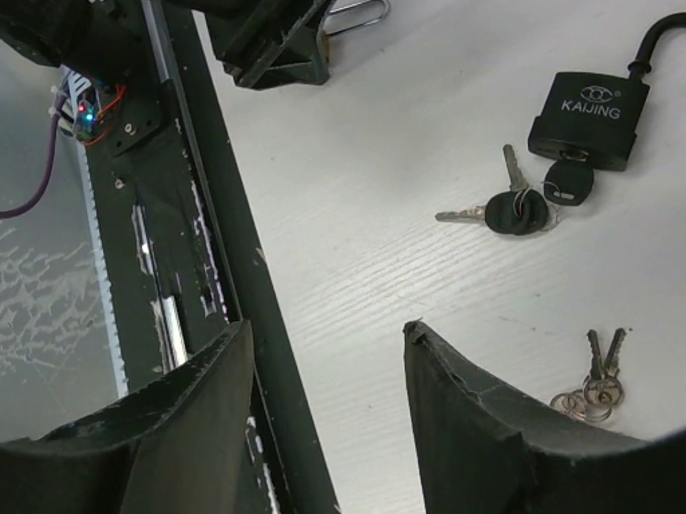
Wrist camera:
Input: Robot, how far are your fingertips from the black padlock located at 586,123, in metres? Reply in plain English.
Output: The black padlock located at 586,123 is located 0.230 metres from the end effector's fingertips.
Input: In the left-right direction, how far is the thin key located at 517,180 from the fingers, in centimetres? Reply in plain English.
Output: Laterally, the thin key located at 517,180 lies away from the gripper tips by 11.9 centimetres right.
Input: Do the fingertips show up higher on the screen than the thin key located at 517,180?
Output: No.
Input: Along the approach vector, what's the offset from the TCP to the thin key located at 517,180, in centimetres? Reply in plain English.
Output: Projected onto the approach axis, the distance from the fingertips to the thin key located at 517,180 comes to 17.3 centimetres.
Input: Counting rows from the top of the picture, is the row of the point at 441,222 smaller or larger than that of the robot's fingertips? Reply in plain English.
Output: The row number is smaller for the point at 441,222.
